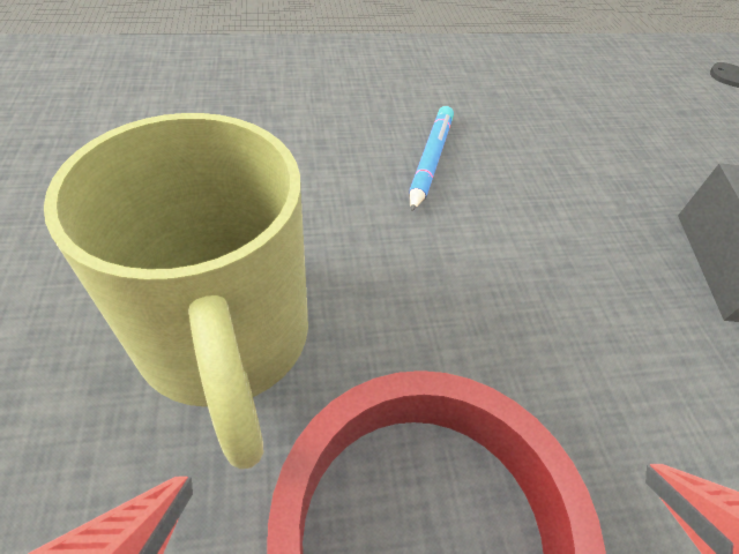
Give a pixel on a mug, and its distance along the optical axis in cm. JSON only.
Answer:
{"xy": [186, 219], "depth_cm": 18.9}

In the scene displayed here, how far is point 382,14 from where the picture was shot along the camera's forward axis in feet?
6.765

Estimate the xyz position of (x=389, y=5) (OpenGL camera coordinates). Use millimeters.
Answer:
(88, 1181, -2121)

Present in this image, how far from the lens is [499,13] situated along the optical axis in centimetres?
214.7

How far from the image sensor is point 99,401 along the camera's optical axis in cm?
17.5

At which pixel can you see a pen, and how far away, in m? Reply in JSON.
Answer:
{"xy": [430, 157], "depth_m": 0.258}

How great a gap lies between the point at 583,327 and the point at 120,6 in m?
2.326

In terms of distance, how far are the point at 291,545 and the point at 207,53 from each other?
0.307m

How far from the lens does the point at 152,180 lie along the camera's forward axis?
0.553 ft

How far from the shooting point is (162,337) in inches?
5.45

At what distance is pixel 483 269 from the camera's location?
22.5cm

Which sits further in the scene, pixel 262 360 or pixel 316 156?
pixel 316 156

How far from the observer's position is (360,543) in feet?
0.500

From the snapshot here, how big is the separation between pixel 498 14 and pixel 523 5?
177 millimetres

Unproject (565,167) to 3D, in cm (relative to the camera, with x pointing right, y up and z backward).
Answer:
(11.1, 6.2, -27.6)

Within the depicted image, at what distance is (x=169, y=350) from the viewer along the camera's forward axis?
14.4 centimetres

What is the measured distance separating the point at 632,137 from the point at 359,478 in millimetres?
261

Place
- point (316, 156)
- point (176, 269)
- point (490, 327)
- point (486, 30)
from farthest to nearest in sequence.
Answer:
point (486, 30) > point (316, 156) > point (490, 327) > point (176, 269)

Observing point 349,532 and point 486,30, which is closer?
point 349,532
